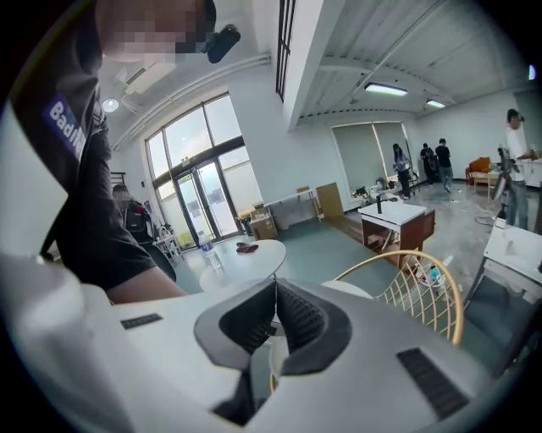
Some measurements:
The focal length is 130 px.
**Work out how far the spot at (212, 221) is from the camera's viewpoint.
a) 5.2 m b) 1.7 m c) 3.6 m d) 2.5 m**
c) 3.6 m

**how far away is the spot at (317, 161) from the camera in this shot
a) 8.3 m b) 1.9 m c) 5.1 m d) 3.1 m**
d) 3.1 m

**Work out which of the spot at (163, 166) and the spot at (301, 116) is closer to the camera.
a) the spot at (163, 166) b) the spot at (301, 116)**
b) the spot at (301, 116)

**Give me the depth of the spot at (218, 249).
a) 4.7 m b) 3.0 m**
b) 3.0 m

